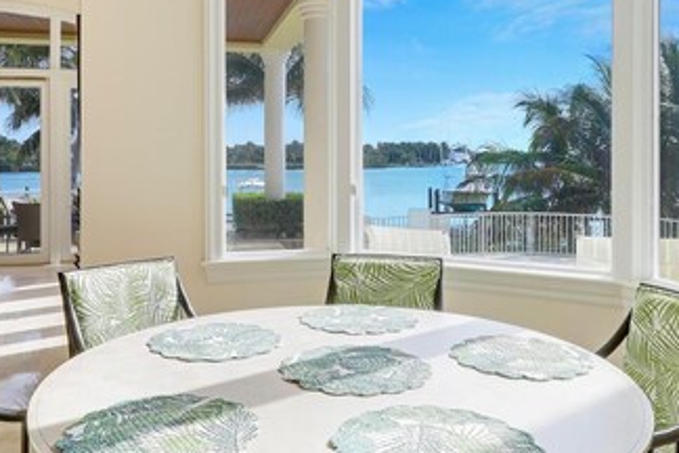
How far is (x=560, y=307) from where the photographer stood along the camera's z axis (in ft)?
9.28

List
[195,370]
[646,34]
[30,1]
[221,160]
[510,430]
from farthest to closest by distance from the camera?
[30,1]
[221,160]
[646,34]
[195,370]
[510,430]

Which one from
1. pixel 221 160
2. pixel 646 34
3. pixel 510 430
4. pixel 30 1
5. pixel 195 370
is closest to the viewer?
pixel 510 430

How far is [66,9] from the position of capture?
766 centimetres

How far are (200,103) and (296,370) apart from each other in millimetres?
1779

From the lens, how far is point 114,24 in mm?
2908

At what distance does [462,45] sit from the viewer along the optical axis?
3131 millimetres

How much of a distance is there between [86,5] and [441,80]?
165cm

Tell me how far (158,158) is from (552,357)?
198cm

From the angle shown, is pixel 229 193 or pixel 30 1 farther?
pixel 30 1

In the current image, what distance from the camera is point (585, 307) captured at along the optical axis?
2782 mm

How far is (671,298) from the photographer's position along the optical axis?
1.92m

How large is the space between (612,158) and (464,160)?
2.23 feet

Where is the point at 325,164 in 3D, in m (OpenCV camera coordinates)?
(-0.07, -0.31, 3.27)

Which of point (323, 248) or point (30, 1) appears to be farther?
point (30, 1)

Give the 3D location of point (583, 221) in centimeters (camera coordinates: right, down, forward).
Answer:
(104, -3, 289)

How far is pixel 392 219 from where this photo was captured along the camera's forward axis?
329 centimetres

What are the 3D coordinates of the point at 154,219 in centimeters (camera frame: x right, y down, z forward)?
(-84, -4, 302)

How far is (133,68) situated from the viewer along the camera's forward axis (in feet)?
9.65

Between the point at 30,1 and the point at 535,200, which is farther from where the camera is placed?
the point at 30,1

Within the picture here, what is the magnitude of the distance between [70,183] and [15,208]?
71cm

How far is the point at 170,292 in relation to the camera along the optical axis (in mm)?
2445

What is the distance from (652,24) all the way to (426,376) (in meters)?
1.86
